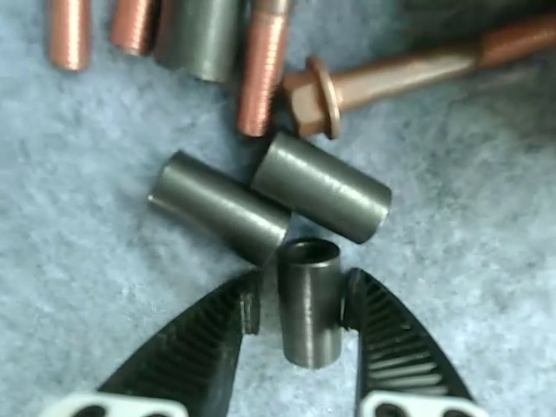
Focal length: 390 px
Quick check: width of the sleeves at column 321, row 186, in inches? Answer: roughly 0.7 in
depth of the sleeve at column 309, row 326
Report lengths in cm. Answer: The sleeve at column 309, row 326 sits about 10.6 cm away.
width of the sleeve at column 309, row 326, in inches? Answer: 0.7 in wide.
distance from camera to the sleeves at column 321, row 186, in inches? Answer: About 3.8 in from the camera.
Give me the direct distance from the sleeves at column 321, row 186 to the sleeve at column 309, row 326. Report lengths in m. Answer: Looks like 0.039 m.
